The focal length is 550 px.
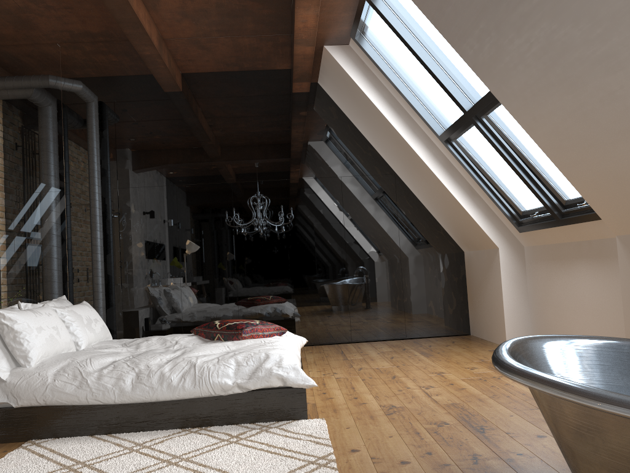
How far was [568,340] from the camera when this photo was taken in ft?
6.71

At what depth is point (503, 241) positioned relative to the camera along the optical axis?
5568mm

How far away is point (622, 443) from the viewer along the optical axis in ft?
4.65

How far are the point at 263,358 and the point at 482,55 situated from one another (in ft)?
7.59

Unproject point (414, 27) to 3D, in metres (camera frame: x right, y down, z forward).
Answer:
(0.81, -1.68, 4.40)

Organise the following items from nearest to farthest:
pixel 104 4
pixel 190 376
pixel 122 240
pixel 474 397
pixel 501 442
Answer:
pixel 501 442, pixel 190 376, pixel 474 397, pixel 104 4, pixel 122 240

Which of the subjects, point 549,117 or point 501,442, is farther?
point 549,117

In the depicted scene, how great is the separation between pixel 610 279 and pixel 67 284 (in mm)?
4924

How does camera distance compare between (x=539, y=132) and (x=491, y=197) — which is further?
(x=491, y=197)

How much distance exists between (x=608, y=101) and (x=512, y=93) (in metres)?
0.74

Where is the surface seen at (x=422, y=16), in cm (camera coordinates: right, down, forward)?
(83, -169, 419)

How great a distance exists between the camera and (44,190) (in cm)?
510

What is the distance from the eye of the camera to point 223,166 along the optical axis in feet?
21.5

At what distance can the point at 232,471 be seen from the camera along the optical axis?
247cm

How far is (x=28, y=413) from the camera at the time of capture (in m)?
3.20

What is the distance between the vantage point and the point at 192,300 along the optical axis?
645 cm

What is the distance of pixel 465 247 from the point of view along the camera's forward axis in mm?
6480

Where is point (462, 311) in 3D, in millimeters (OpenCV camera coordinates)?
(1784, 912, 6605)

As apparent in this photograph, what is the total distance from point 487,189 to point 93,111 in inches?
176

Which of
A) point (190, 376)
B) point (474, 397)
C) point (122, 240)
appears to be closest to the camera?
point (190, 376)

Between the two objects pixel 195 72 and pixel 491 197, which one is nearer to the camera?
pixel 491 197

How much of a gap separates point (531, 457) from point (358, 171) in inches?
180

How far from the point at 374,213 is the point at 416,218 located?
1.67 ft
